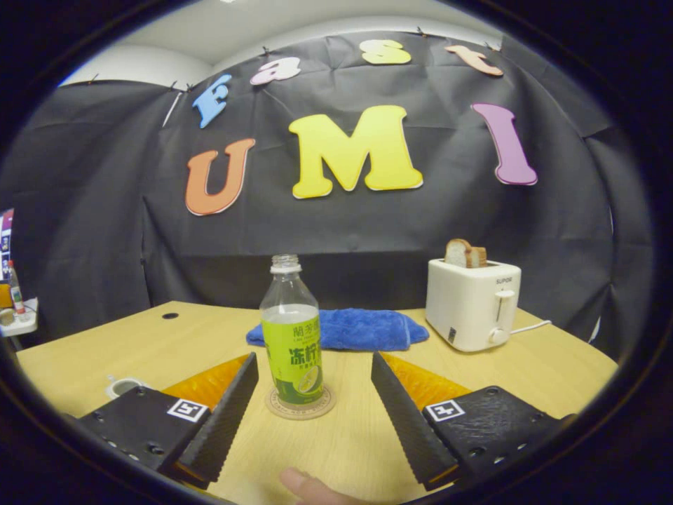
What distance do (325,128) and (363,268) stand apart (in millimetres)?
482

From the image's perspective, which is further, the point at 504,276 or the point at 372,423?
the point at 504,276

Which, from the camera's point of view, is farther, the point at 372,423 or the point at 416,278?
the point at 416,278

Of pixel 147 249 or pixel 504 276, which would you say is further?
pixel 147 249

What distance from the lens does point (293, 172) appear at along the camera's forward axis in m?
0.625

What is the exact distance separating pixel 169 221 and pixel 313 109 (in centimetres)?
75.8

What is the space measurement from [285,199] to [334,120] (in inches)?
12.85

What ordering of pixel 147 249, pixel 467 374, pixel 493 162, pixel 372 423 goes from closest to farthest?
pixel 372 423
pixel 467 374
pixel 493 162
pixel 147 249

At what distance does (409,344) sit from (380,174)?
1.500 ft

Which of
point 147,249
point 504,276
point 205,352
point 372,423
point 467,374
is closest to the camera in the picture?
point 372,423

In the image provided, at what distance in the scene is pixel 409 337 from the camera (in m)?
0.381

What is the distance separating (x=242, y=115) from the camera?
0.696 m

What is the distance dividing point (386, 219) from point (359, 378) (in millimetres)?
414

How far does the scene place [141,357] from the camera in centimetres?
26.8

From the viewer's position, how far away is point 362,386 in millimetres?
264

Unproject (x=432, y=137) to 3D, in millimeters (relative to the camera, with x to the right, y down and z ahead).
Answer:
(270, -354, 503)

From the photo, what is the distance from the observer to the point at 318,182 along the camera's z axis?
0.600 metres

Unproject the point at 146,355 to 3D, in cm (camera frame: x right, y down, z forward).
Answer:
(-37.0, 23.2, 27.9)

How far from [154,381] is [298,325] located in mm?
293

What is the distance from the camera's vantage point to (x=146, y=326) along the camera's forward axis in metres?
0.424

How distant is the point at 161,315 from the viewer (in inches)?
20.63

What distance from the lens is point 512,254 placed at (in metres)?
0.466

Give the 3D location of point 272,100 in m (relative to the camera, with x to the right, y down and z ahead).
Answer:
(-0.227, -0.661, 0.649)
